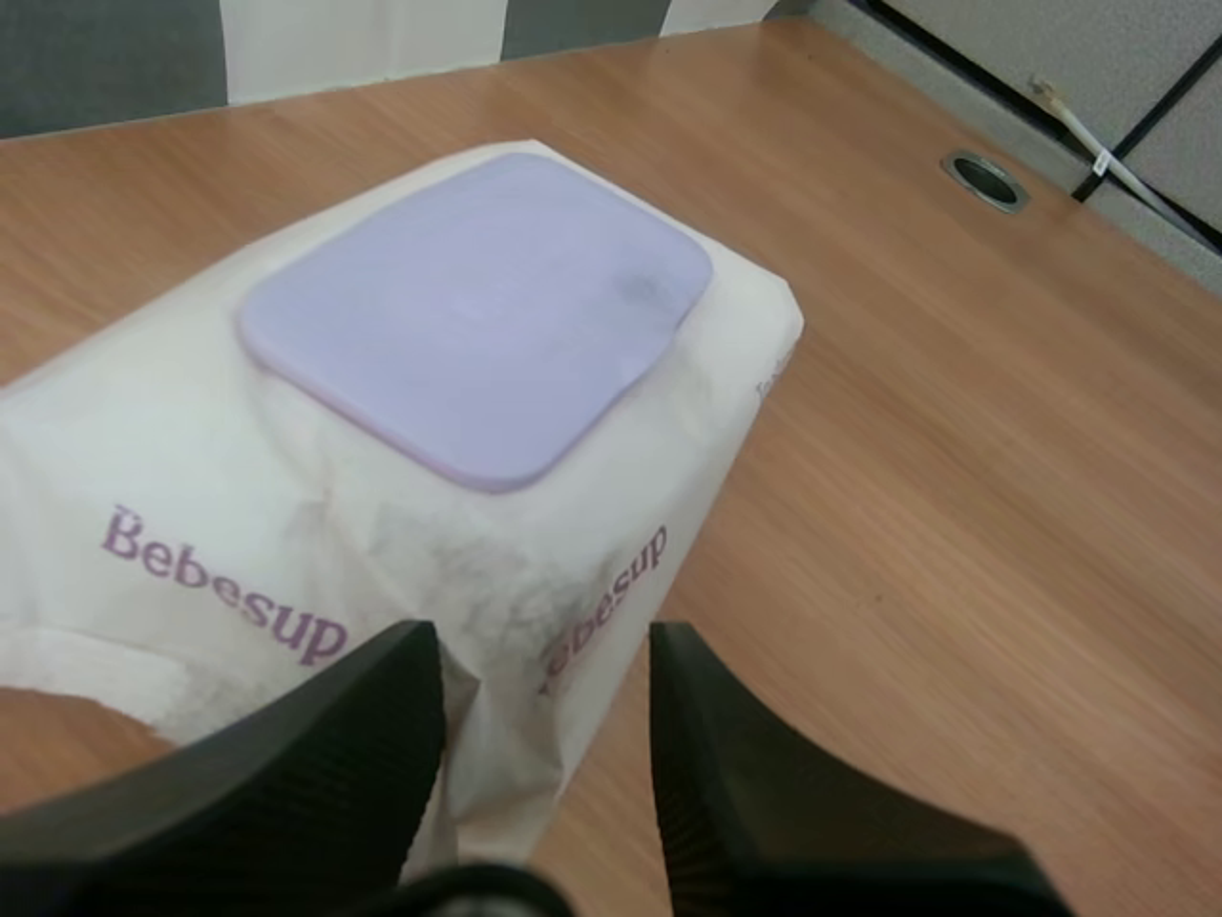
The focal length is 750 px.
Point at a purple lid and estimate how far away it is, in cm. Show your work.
Pixel: (478, 319)
Opposite edges: (358, 225), (622, 393)
Size in pixels = √((622 − 358)² + (393 − 225)²) = 313 px
Actual size ≈ 6.8 cm
Depth = focal length × actual size / size in pixels = 750 × 6.8 / 313 = 16.3 cm
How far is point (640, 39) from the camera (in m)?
0.464
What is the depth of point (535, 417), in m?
0.145
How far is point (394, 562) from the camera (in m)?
0.124
